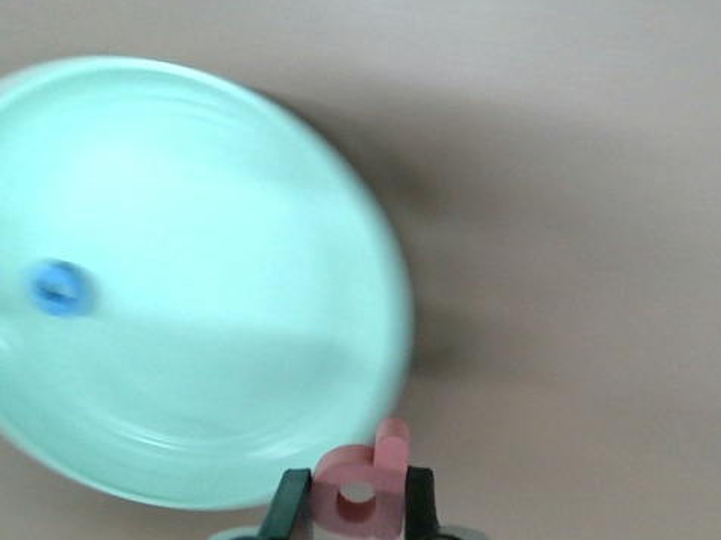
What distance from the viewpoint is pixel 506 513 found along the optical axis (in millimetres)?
291

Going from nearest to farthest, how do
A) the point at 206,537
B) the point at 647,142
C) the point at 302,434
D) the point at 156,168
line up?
the point at 647,142
the point at 156,168
the point at 302,434
the point at 206,537

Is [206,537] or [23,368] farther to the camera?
[206,537]

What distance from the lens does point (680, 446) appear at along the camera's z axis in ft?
0.878

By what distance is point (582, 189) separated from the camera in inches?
9.16

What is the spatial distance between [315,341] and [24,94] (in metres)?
0.148

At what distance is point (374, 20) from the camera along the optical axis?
220 millimetres

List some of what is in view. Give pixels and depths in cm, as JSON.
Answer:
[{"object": "green plate", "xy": [206, 183], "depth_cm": 24.6}]

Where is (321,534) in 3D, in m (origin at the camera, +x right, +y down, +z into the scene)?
(-0.020, 0.140, 0.308)

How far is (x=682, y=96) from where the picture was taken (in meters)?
0.217

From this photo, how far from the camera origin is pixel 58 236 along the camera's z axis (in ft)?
0.856

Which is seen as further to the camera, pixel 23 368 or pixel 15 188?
pixel 23 368

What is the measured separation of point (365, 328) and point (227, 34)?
0.418 ft

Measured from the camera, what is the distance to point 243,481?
0.274 meters

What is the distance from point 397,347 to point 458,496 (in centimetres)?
9.0

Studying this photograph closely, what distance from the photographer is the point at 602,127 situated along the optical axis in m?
0.224

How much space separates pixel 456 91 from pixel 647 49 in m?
0.072

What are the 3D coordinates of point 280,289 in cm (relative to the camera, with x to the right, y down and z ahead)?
(-3.4, 0.9, 25.8)
